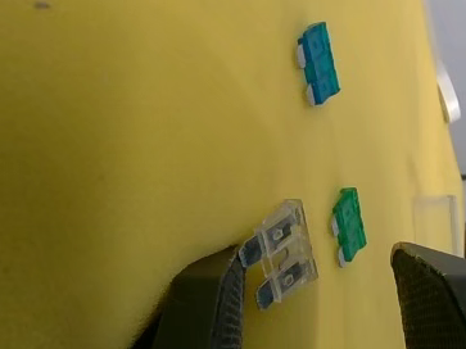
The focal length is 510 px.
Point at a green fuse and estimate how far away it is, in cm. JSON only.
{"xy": [347, 225], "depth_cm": 14.4}
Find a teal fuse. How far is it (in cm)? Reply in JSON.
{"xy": [316, 62], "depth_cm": 13.2}
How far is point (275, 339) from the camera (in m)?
0.101
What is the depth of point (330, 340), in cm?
12.9
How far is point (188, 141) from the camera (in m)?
0.081
